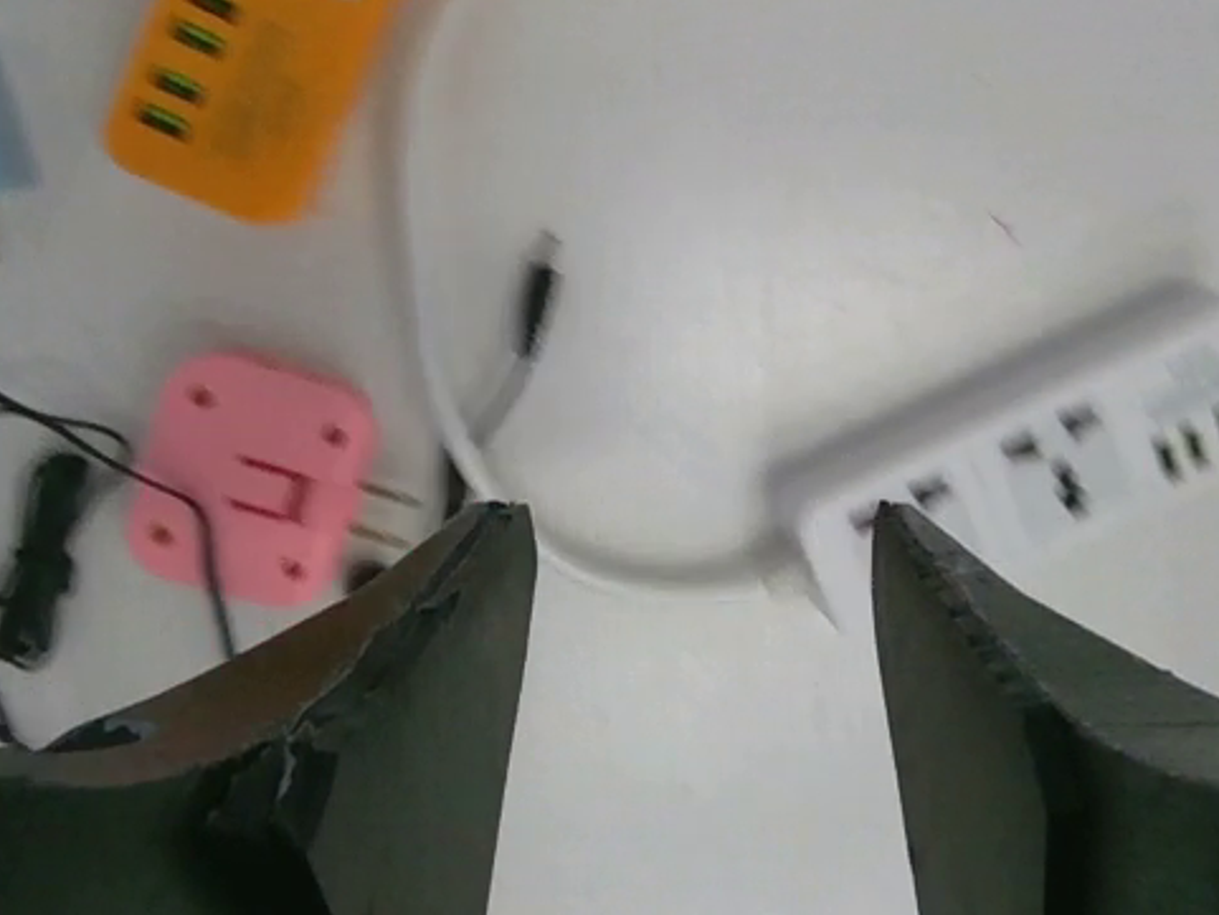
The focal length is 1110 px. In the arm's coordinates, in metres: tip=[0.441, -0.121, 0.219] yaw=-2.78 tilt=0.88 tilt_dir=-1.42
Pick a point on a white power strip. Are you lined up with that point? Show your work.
White power strip: pixel (1134, 409)
Where the gripper would land if it went straight down: (562, 435)
Error right in the image: about 0.179 m
Error up in the image: about 0.007 m
Image right, in the arm's axes = (cos(yaw), sin(yaw)) = (cos(-2.78), sin(-2.78)) = (-0.935, -0.354)
Image up, in the arm's axes = (-sin(yaw), cos(yaw)) = (0.354, -0.935)
Move = error right * image right + error up * image up = 0.179 * (-0.935, -0.354) + 0.007 * (0.354, -0.935) = (-0.165, -0.070) m
Target = tip + move = (0.441, -0.121) + (-0.165, -0.070) = (0.276, -0.191) m
Distance to move = sqrt((-0.165)^2 + (-0.070)^2) = 0.179 m
Lined up (within 0.02 m)? 0.179 >= 0.02, so no
